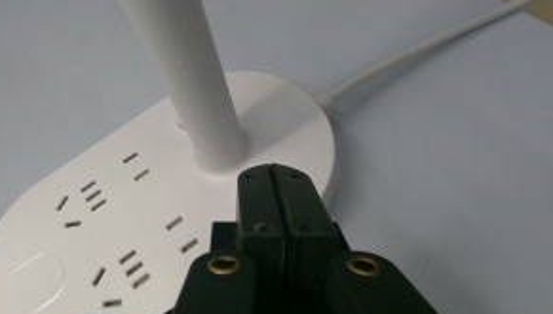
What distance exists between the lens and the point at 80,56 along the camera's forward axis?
0.937ft

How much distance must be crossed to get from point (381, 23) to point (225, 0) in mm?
110

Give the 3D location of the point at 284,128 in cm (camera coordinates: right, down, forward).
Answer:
(0.3, -1.3, 19.6)

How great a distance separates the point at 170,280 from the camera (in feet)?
0.53

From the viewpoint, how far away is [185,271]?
0.16 metres

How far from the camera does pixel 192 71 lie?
0.435 feet

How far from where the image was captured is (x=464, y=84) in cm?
23.6

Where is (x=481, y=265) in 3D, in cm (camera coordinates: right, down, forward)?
(8.6, 4.6, 18.4)

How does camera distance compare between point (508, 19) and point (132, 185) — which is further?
point (508, 19)

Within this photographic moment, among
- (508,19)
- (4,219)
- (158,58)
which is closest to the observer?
(158,58)

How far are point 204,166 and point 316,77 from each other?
100mm

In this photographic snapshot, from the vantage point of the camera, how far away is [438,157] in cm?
21.4

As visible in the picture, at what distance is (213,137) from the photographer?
6.52 inches

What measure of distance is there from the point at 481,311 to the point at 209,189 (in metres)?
0.12

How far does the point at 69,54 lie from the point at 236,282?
0.28 meters

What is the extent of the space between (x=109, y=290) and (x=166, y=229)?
0.03 m

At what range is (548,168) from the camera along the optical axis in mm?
204

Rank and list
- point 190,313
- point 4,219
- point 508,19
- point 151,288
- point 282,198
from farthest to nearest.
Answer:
1. point 508,19
2. point 4,219
3. point 151,288
4. point 282,198
5. point 190,313

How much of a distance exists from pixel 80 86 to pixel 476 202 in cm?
24.5

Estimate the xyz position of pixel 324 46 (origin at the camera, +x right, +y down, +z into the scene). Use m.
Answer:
(0.028, -0.068, 0.263)

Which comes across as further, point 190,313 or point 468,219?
point 468,219

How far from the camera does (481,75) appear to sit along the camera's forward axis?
0.24 m
